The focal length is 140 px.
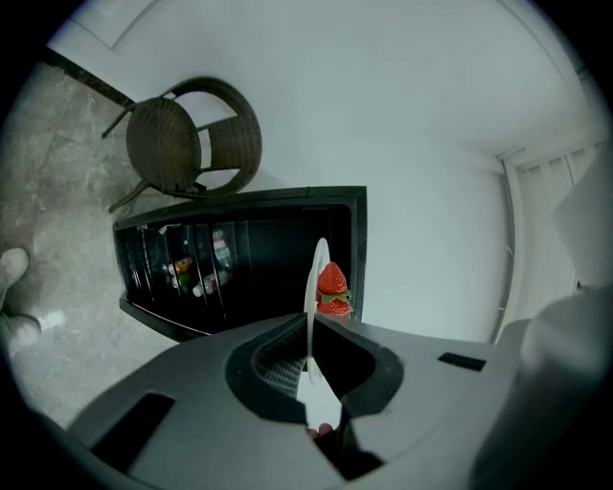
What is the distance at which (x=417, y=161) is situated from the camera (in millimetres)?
710

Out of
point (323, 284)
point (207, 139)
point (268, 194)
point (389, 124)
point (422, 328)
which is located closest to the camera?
point (323, 284)

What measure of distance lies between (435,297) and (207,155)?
166.8 cm

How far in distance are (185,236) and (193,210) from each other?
0.503m

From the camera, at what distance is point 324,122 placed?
0.715 m

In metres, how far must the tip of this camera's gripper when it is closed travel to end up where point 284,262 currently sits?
0.487

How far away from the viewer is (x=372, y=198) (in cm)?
78.1

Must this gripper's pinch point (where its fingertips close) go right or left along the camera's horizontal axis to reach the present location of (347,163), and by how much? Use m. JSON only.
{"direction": "right", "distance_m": 0.225}

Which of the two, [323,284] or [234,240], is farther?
[234,240]

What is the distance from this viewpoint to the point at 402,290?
2.689ft

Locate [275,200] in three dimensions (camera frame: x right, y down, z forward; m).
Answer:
(-0.062, -0.086, 0.270)

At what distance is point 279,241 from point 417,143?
105.9cm

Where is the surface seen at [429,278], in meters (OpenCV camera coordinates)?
(0.822, 0.227, 0.787)

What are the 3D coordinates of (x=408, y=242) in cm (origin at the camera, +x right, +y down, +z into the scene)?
(62.5, -1.1, 78.4)

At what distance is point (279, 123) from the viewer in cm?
72.9

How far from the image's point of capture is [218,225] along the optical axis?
0.586 meters

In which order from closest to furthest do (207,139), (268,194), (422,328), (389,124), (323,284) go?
(323,284)
(268,194)
(207,139)
(389,124)
(422,328)

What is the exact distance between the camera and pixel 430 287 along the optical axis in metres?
0.791

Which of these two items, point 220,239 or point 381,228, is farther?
point 381,228

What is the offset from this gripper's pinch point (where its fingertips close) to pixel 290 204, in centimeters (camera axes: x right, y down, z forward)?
(-4.0, -13.1, 16.0)

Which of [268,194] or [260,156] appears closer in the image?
[268,194]

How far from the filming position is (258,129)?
59.6 centimetres

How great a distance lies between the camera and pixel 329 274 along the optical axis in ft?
0.468

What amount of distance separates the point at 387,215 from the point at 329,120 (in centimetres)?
67.5

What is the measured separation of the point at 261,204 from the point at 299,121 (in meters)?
0.806

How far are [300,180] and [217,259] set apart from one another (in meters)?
0.611

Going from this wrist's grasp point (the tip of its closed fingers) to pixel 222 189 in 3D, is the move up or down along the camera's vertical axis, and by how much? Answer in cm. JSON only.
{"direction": "up", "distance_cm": 29.9}
